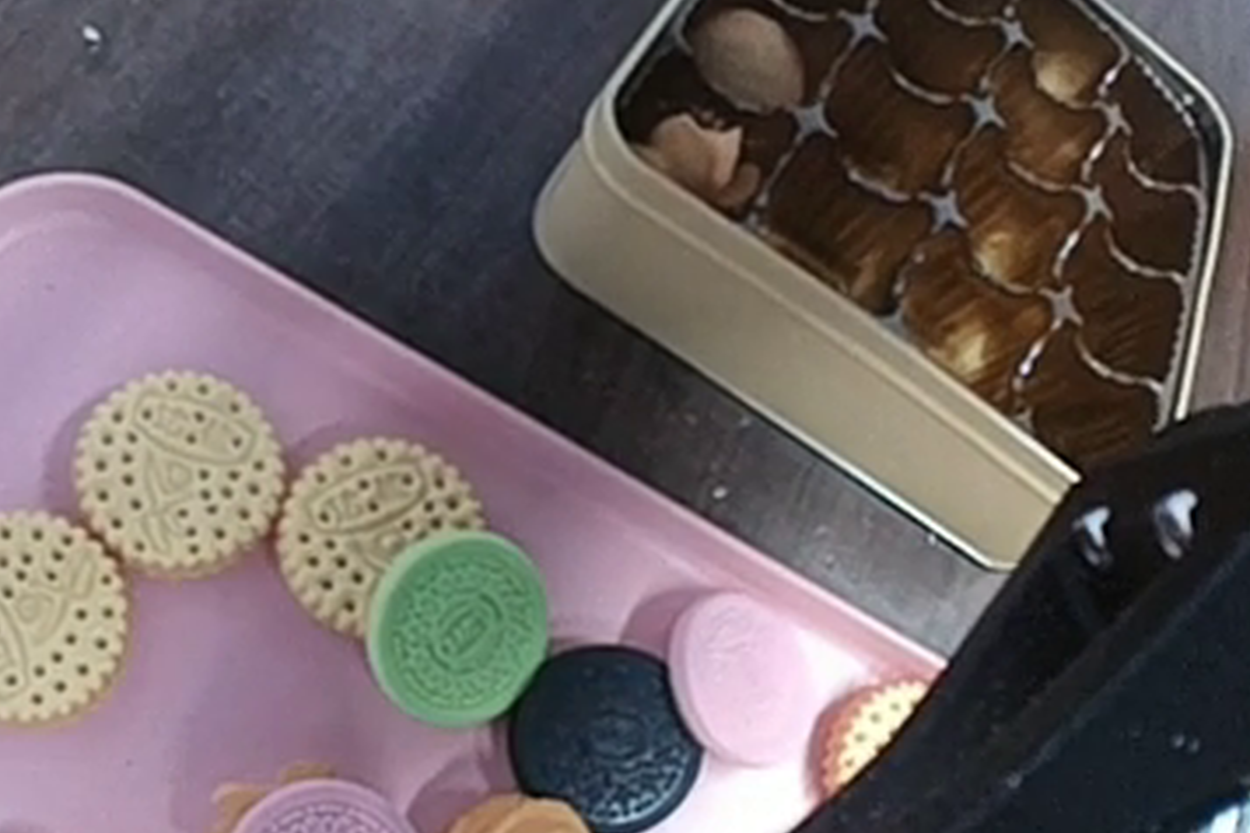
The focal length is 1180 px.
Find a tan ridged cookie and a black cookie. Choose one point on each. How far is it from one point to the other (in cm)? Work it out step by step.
Tan ridged cookie: at (22, 600), depth ≈ 23.5 cm
Black cookie: at (600, 740), depth ≈ 26.2 cm
Offset across the image ≈ 12.9 cm
Depth offset = 26.2 - 23.5 = 2.7 cm
Distance = √(offset across the image² + depth offset²) = √(12.9² + 2.7²) = 13.2 cm
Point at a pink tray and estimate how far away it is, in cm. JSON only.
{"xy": [71, 285], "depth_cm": 27.1}
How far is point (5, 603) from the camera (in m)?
0.23
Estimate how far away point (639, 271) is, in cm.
29.7
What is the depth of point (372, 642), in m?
0.25
